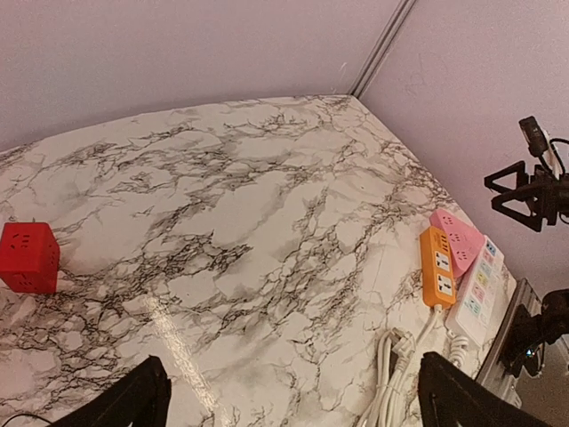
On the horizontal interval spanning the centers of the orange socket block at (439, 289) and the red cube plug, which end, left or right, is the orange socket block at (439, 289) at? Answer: right
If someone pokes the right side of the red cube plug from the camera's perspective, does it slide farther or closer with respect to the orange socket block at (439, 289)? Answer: farther
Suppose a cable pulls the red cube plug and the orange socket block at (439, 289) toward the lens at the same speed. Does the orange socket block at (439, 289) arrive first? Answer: no
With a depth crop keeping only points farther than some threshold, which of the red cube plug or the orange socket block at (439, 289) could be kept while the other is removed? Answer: the orange socket block
